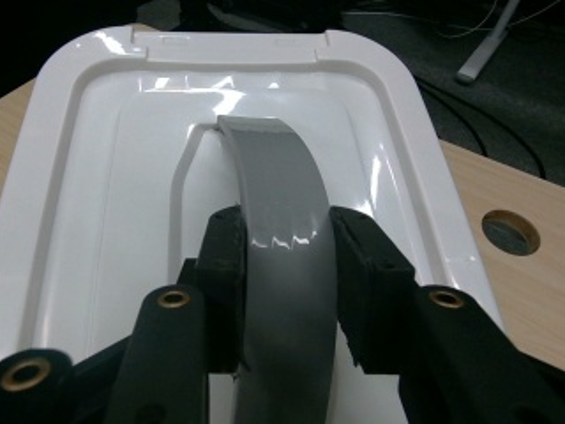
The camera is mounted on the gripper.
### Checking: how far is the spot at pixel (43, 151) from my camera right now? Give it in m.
0.14 m

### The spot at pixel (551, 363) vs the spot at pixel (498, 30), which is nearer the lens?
the spot at pixel (551, 363)

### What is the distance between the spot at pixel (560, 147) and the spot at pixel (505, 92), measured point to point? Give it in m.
0.31 m

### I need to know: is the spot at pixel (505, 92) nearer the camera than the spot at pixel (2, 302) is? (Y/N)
N

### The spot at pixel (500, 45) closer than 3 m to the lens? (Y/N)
Y

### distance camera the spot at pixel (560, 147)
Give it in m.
1.40 m

